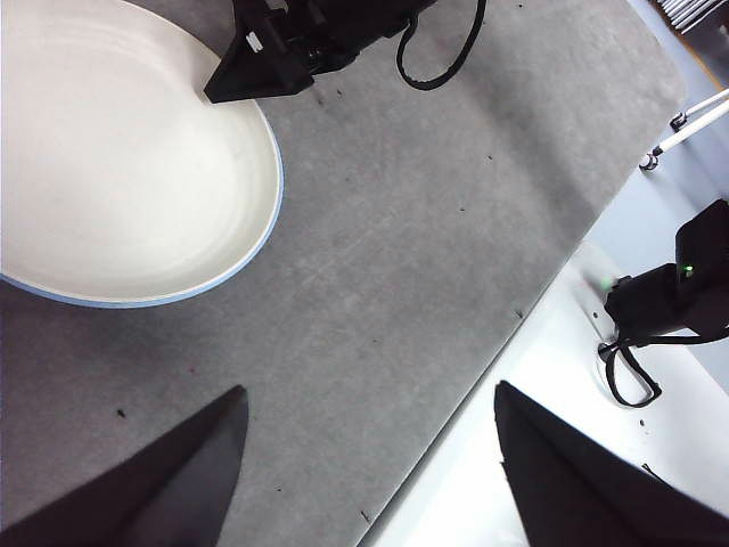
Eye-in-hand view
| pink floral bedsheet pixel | not found |
| white plate visible | yes |
